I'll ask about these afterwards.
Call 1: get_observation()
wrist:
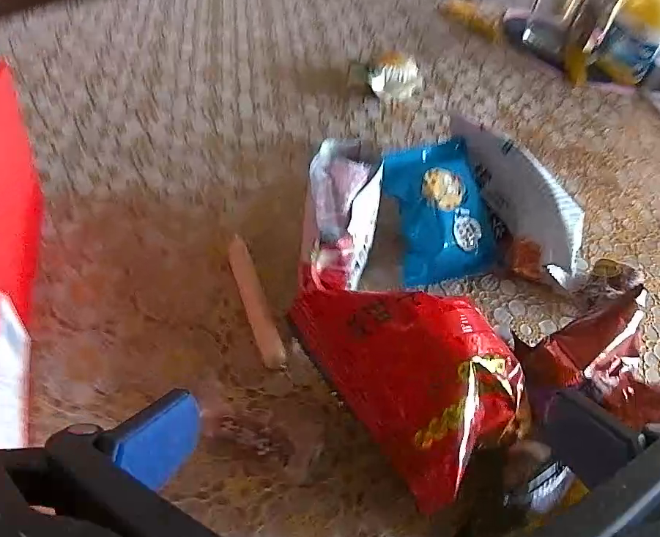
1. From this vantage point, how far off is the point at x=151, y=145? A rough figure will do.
0.36 meters
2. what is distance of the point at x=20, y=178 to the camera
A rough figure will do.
0.26 meters
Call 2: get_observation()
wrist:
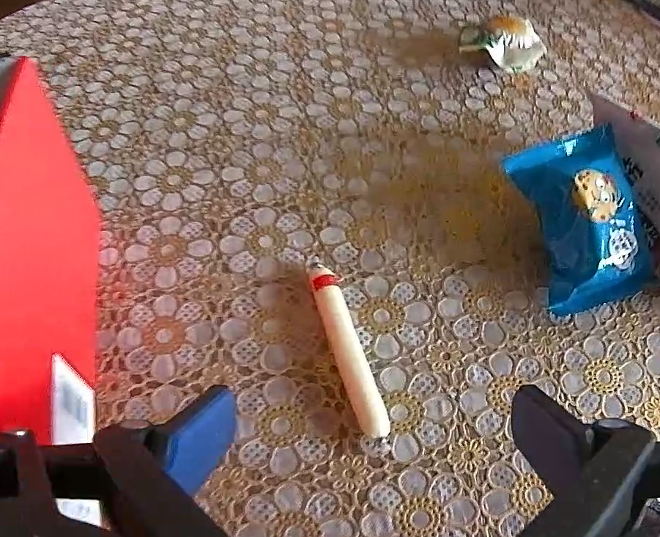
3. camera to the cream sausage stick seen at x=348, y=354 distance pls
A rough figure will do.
0.22 meters
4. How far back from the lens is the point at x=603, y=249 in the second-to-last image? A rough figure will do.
0.36 meters
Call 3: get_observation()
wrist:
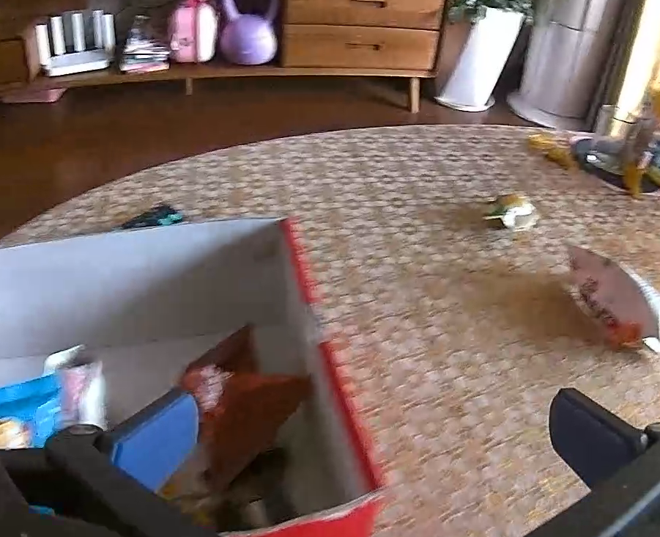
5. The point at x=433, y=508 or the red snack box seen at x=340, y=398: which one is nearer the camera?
the red snack box seen at x=340, y=398
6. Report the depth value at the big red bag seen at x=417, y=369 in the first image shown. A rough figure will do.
0.21 meters
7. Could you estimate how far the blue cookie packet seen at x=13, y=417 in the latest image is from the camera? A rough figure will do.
0.26 meters
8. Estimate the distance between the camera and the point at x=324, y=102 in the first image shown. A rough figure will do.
0.41 meters
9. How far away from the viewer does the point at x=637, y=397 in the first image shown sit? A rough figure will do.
0.22 meters
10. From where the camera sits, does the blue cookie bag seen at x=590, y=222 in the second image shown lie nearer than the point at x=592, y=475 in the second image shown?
nope
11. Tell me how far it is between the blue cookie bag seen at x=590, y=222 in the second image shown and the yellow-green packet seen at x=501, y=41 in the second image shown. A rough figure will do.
0.15 meters
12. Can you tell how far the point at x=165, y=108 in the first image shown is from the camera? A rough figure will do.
0.38 meters
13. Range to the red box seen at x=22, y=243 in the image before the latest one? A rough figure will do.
0.17 meters
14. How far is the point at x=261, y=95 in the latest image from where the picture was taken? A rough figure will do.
1.85 meters
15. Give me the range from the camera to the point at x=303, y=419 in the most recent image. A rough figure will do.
0.36 meters
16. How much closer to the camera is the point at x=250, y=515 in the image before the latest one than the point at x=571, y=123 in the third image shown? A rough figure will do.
1.63 meters
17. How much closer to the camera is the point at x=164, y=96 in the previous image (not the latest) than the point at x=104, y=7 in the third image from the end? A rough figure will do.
0.14 meters
